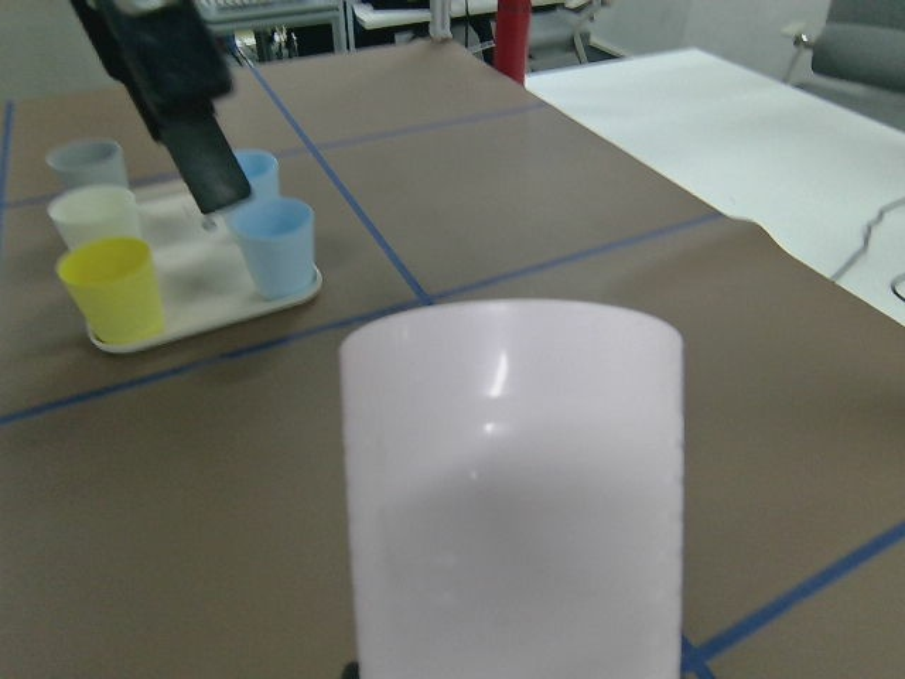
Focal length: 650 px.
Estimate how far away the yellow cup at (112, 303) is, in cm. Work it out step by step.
Real span ≈ 9.4 cm
Edge pixels: (99, 241), (121, 342)
Apparent span = √((121 − 99)² + (342 − 241)²) = 103 px
Distance = focal length × real span / apparent span = 650 × 9.4 / 103 = 59.3 cm
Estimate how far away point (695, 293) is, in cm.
67.4
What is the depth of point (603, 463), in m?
0.104
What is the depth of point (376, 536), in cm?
11.0
